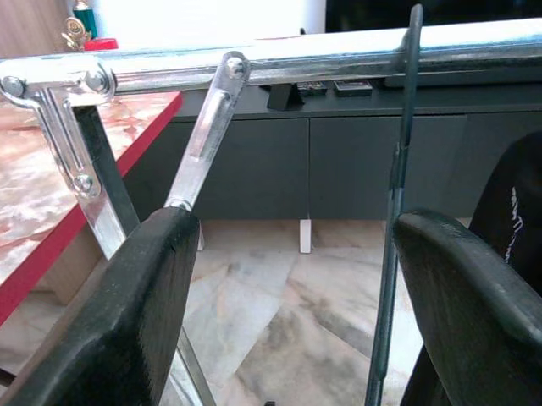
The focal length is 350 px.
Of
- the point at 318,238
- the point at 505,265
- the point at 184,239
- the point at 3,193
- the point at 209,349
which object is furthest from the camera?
the point at 318,238

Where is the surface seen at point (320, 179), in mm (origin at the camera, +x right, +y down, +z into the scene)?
(129, -74, 986)

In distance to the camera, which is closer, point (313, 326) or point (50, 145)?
point (50, 145)

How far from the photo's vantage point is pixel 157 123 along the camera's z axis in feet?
1.503

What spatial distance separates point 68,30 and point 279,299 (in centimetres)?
112.1

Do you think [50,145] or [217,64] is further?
[50,145]

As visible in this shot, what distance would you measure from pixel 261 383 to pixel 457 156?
78.9 centimetres

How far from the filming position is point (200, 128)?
0.184m

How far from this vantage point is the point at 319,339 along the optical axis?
0.989 meters

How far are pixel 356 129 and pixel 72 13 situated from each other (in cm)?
103.9

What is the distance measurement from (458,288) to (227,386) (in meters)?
0.960

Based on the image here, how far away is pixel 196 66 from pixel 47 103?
3.34 inches

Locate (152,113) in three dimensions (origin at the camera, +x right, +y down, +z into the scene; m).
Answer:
(-0.168, -0.125, 0.466)

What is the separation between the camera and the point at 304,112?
86.9 centimetres

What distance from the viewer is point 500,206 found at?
0.813 ft

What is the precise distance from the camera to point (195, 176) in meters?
0.195

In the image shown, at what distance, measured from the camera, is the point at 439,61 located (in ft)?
0.564

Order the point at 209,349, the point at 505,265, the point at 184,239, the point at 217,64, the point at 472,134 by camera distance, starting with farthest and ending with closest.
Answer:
the point at 209,349
the point at 472,134
the point at 217,64
the point at 184,239
the point at 505,265

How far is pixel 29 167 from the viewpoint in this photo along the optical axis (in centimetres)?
32.5

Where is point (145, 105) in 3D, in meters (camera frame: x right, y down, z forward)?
(-0.186, -0.144, 0.491)

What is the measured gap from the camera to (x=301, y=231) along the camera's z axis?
1.216m

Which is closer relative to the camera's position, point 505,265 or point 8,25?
point 505,265

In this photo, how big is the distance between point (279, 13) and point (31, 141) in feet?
3.192
